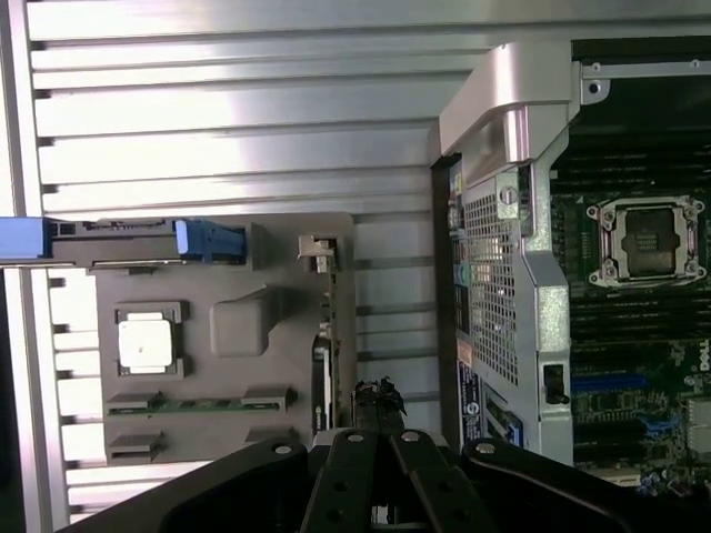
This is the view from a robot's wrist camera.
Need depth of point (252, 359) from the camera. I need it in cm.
Around 37.2 centimeters.
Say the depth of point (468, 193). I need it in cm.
About 31.3 centimeters from the camera.
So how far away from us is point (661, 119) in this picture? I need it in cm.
32.2 centimeters.
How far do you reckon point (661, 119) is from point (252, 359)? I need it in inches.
Approximately 14.6 inches.
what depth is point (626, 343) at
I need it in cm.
Approximately 36.6 centimeters.
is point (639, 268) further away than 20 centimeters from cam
Yes.
